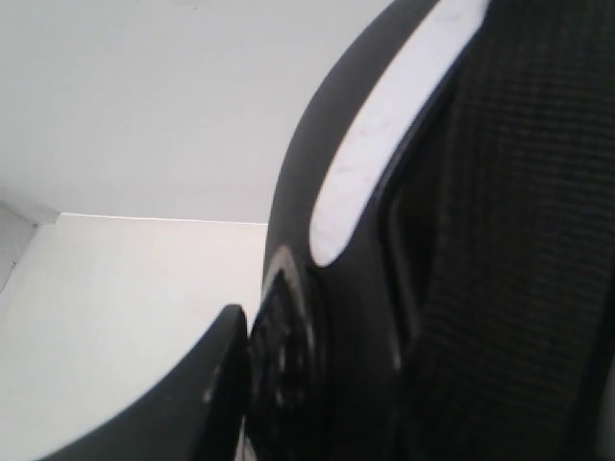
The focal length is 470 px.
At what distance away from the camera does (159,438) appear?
0.064 metres

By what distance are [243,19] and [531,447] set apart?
54.6 cm

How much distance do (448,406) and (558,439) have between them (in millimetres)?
14

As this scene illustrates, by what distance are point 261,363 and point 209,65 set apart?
57.5 cm

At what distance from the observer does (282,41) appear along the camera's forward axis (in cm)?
55.0

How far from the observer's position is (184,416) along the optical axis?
0.070m

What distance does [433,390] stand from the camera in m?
0.064

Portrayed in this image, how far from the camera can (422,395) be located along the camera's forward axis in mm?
65

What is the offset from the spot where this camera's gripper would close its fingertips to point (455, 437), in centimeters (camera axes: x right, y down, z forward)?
(2.1, -0.1, -5.6)

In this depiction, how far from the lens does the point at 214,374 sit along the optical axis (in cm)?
8.3

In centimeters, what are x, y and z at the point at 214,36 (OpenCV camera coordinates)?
(-10.9, -20.7, 57.0)

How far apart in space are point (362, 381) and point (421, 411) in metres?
0.011

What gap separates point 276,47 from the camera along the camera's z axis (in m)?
0.561

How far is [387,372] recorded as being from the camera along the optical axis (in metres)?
0.070

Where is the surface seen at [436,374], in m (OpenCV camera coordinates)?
(0.018, 0.022, 0.064)

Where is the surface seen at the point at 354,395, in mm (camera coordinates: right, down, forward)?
(7, 29, 74)

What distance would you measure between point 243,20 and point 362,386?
53.1cm

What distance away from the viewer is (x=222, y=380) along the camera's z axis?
82mm
